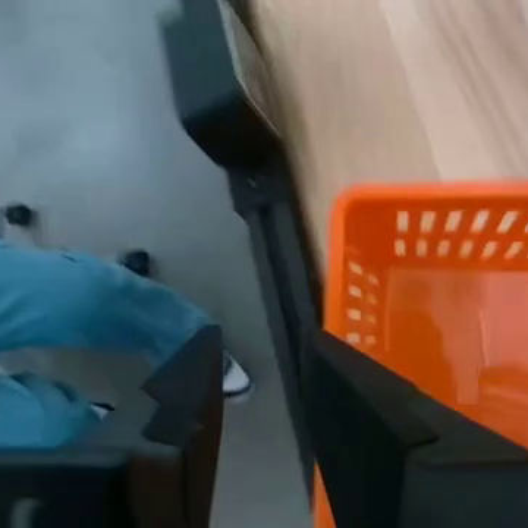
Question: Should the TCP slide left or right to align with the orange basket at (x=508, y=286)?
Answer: Pretty sure it's right.

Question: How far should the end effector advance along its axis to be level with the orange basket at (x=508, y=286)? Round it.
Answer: About 6 cm.

